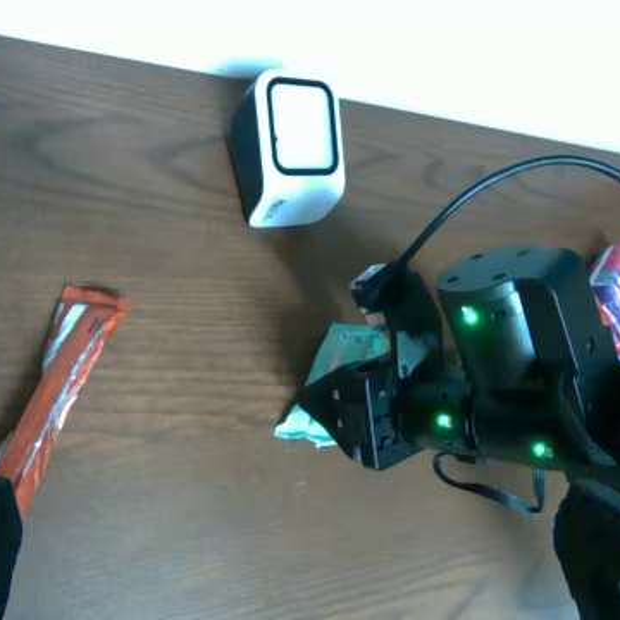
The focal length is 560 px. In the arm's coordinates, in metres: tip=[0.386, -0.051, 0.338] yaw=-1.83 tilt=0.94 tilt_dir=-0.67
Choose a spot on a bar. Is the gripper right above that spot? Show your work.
Bar: at (50, 405)
Going straight down, the gripper lands at: (37, 523)
Offset right in the picture: about -0.008 m, ignoring height (the point only appears right of the landing spot because of the viewpoint)
Offset up in the picture: about 0.072 m
Picture right, in the arm's axes = (cos(yaw), sin(yaw)) = (cos(-1.83), sin(-1.83)) = (-0.256, -0.967)
Picture up, in the arm's axes = (-sin(yaw), cos(yaw)) = (0.967, -0.256)
Move = offset right * picture right + offset up * picture up = -0.008 * (-0.256, -0.967) + 0.072 * (0.967, -0.256) = (0.072, -0.011) m
Target = tip + move = (0.386, -0.051) + (0.072, -0.011) = (0.458, -0.062) m
Distance to move = sqrt(0.072^2 + (-0.011)^2) = 0.073 m
Lined up (within 0.02 m)? 0.073 >= 0.02, so no
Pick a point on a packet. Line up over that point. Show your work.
Packet: at (347, 347)
Going straight down, the gripper lands at: (37, 523)
Offset right in the picture: about 0.222 m
Offset up in the picture: about 0.149 m
Picture right, in the arm's axes = (cos(yaw), sin(yaw)) = (cos(-1.83), sin(-1.83)) = (-0.256, -0.967)
Picture up, in the arm's axes = (-sin(yaw), cos(yaw)) = (0.967, -0.256)
Move = offset right * picture right + offset up * picture up = 0.222 * (-0.256, -0.967) + 0.149 * (0.967, -0.256) = (0.087, -0.253) m
Target = tip + move = (0.386, -0.051) + (0.087, -0.253) = (0.473, -0.304) m
Distance to move = sqrt(0.087^2 + (-0.253)^2) = 0.268 m
Lined up before moving (within 0.02 m)? 0.268 >= 0.02, so no
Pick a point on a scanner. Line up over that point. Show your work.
Scanner: at (295, 128)
Going straight down, the gripper lands at: (37, 523)
Offset right in the picture: about 0.148 m
Offset up in the picture: about 0.327 m
Picture right, in the arm's axes = (cos(yaw), sin(yaw)) = (cos(-1.83), sin(-1.83)) = (-0.256, -0.967)
Picture up, in the arm's axes = (-sin(yaw), cos(yaw)) = (0.967, -0.256)
Move = offset right * picture right + offset up * picture up = 0.148 * (-0.256, -0.967) + 0.327 * (0.967, -0.256) = (0.278, -0.227) m
Target = tip + move = (0.386, -0.051) + (0.278, -0.227) = (0.664, -0.278) m
Distance to move = sqrt(0.278^2 + (-0.227)^2) = 0.359 m
Lined up before moving (within 0.02 m)? 0.359 >= 0.02, so no
